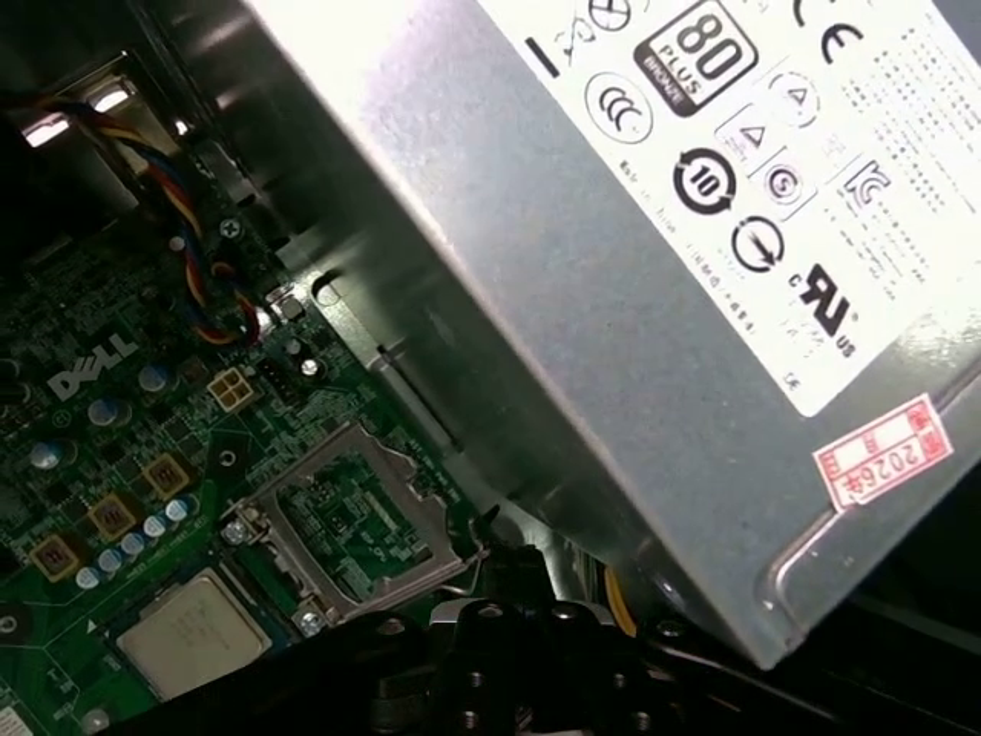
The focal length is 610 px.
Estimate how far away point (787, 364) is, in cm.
6.1
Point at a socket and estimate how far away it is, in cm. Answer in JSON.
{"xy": [357, 523], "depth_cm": 19.1}
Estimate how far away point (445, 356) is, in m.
0.100
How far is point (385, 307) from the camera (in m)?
0.125
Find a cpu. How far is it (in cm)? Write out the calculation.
Pixel: (190, 629)
Opposite edges: (146, 677), (239, 602)
Size in pixels = √((239 − 146)² + (677 − 602)²) = 119 px
Real size ≈ 3.3 cm
Distance from the camera = focal length × real size ÷ size in pixels = 610 × 3.3 ÷ 119 = 16.9 cm
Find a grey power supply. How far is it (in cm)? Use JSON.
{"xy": [613, 275], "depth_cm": 5.8}
